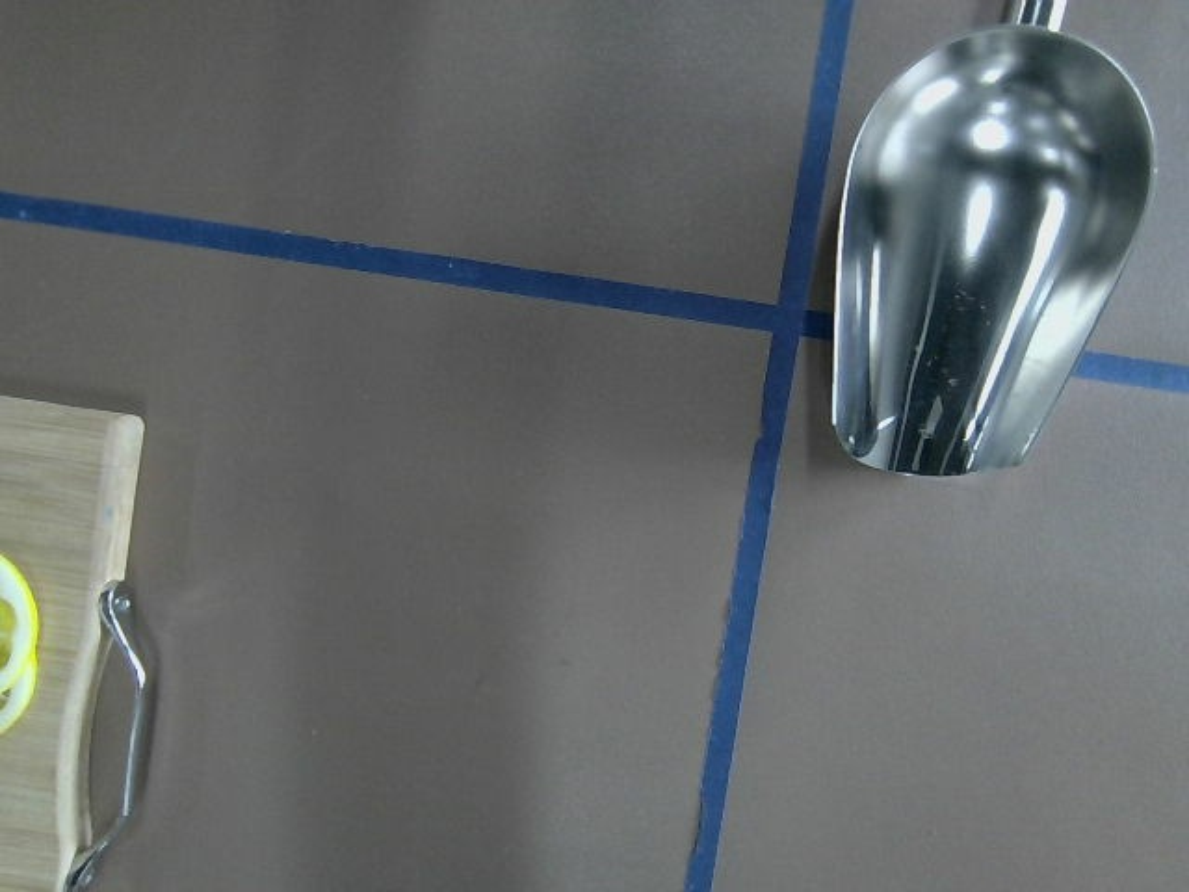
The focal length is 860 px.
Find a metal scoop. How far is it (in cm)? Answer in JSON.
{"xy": [1000, 175], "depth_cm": 29.0}
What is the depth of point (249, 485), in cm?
32.6
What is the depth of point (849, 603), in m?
0.325
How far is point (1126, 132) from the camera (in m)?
0.279
